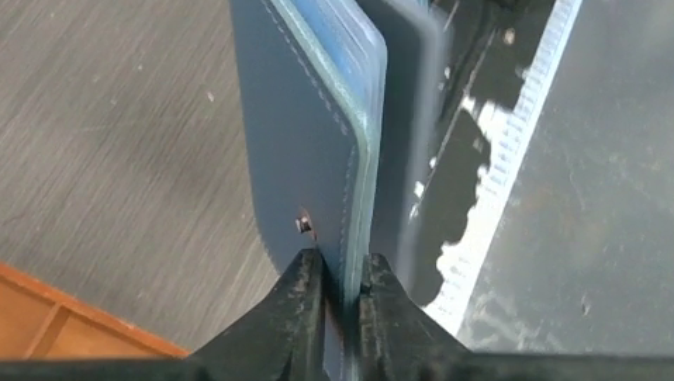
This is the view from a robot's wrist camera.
The straight-line distance between the surface at 308,302 and the surface at 563,304 is 42.9 centimetres.
Measured from the camera, the closer of the surface at 138,300 and the surface at 631,108 is the surface at 138,300.
As far as I can tell, the surface at 612,90 is 56.2 centimetres from the camera.
From the viewpoint of this photo, the surface at 118,326 is 37.6 centimetres away.
Of the pair the surface at 308,302 and the surface at 6,83, the one farther out is the surface at 6,83.
The range from the camera to the surface at 563,304 is 49.0 centimetres.
The distance separating the surface at 6,83 and the surface at 138,300 is roughly 18.7 centimetres.
The actual distance between the surface at 118,326 and the surface at 612,90 is close to 46.8 centimetres.
